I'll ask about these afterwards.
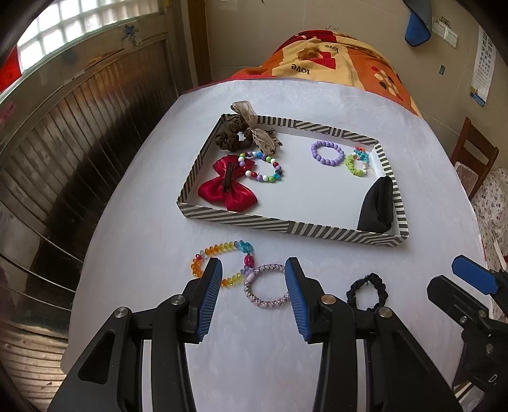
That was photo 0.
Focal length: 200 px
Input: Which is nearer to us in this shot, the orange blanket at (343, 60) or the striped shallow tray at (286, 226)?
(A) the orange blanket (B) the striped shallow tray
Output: B
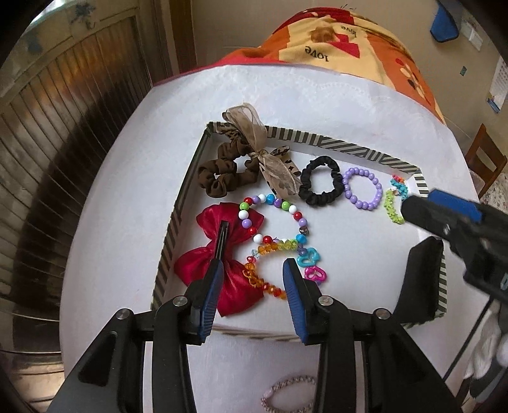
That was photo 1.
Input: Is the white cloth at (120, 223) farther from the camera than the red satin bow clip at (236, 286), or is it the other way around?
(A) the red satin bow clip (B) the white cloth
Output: B
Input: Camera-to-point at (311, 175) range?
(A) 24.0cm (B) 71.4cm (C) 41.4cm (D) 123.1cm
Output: A
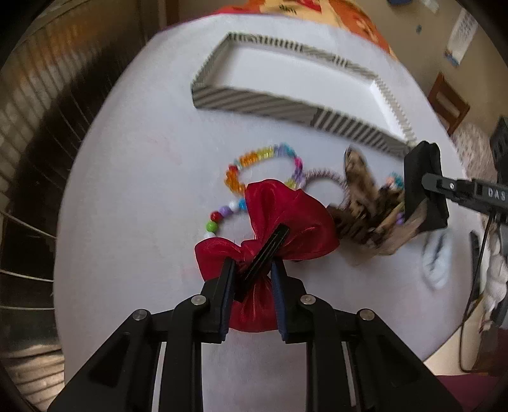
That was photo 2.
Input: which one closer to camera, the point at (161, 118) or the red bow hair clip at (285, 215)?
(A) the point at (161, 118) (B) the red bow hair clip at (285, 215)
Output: B
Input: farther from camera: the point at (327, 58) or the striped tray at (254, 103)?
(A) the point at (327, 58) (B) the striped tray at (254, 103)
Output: A
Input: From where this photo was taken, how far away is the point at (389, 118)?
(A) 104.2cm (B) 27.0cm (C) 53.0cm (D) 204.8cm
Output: B
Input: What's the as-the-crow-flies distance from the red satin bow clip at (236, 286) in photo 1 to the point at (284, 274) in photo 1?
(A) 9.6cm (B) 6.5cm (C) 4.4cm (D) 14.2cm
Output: B
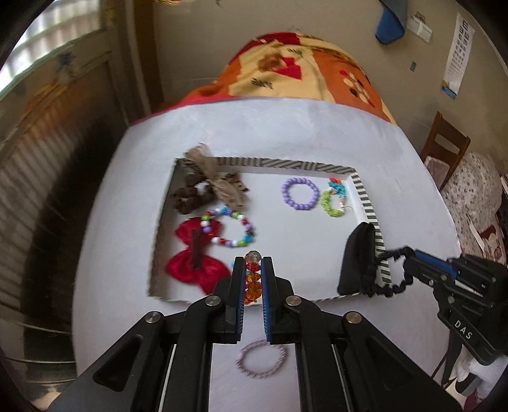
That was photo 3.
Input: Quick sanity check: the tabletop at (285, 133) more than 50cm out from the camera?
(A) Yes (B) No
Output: B
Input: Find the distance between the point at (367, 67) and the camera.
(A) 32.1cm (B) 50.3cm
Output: B
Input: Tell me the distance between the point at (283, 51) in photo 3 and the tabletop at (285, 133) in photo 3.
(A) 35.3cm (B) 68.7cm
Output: A
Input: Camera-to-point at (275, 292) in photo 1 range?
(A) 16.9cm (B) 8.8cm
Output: A
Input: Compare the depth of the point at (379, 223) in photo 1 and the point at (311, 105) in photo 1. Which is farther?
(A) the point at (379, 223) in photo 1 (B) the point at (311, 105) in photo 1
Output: B
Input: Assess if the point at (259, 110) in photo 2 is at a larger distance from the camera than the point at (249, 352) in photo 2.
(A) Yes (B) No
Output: A
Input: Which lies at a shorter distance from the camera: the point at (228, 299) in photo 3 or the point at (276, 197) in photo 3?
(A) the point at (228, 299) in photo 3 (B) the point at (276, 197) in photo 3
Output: A
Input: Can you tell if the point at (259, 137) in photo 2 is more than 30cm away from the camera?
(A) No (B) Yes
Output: A
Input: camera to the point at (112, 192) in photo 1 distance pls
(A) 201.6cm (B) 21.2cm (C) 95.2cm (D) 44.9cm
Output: B
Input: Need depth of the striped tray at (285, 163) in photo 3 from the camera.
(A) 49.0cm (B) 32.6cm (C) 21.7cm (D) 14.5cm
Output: B
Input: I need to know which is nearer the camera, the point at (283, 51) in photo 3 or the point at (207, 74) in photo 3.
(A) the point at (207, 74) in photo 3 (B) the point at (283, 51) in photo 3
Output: B
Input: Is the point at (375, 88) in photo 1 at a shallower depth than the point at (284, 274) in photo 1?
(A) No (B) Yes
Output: A
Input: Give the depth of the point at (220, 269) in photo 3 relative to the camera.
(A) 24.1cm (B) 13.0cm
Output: A
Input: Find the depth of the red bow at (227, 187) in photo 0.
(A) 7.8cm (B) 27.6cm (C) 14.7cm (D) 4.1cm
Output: B
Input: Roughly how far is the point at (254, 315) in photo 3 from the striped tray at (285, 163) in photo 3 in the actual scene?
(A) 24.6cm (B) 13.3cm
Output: A
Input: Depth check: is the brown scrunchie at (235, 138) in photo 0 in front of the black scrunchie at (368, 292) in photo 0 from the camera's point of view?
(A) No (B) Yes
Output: A
